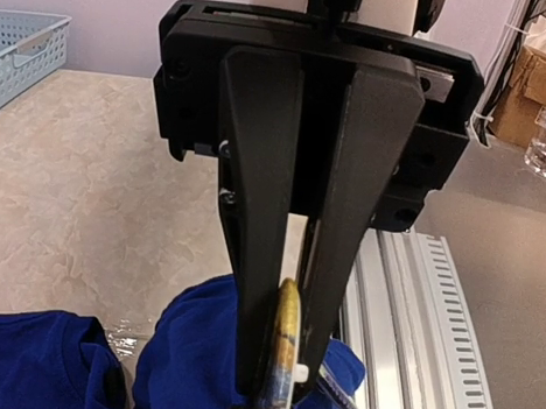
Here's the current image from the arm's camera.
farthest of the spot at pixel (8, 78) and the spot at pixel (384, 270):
the spot at pixel (8, 78)
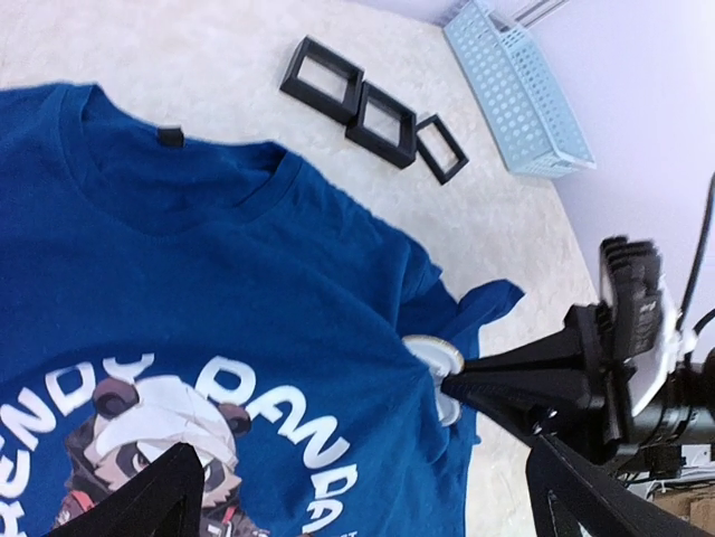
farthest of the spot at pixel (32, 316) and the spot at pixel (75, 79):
the spot at pixel (75, 79)
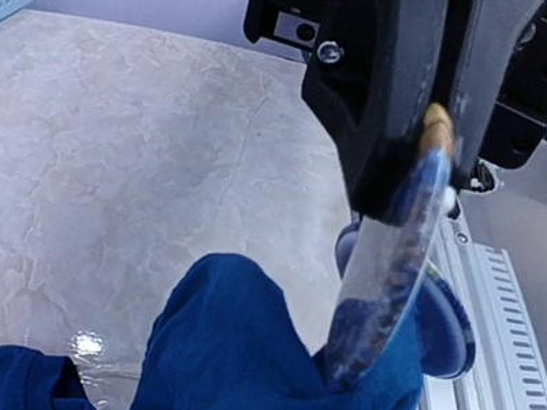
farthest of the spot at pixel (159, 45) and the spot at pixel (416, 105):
the spot at pixel (159, 45)
